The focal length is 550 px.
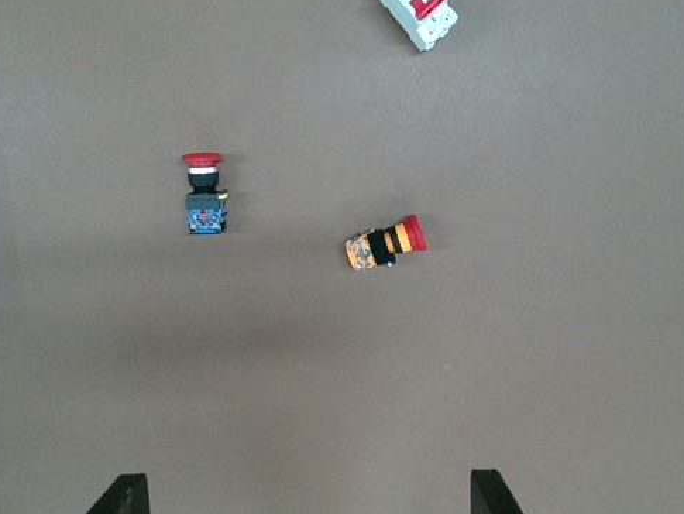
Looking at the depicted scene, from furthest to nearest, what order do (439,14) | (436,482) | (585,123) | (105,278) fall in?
(436,482) → (105,278) → (585,123) → (439,14)

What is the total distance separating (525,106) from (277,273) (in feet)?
0.984

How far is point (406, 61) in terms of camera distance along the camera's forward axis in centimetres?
53.3

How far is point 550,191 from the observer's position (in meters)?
0.554

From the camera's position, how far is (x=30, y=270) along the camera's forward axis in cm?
58.2

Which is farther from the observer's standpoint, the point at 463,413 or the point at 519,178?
the point at 463,413

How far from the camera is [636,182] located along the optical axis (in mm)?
551

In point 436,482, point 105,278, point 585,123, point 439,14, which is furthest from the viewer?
point 436,482

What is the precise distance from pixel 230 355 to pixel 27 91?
335 mm

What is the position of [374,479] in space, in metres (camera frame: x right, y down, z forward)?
(0.038, 0.259, 0.623)

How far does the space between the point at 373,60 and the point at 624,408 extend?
1.524ft

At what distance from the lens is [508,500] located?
126mm

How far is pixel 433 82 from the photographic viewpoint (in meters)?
0.536

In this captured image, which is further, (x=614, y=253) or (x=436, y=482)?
(x=436, y=482)

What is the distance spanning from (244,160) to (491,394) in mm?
366

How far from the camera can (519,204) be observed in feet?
1.828

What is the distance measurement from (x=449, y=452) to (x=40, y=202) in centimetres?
52.0

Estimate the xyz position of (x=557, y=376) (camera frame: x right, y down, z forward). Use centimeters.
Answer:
(23.8, 13.2, 59.3)

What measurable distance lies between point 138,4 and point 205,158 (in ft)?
0.521

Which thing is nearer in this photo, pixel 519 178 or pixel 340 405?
pixel 519 178

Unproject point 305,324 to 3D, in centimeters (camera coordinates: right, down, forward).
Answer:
(-3.9, 7.3, 58.7)

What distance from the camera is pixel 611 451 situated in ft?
2.001

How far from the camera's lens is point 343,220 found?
56.5cm
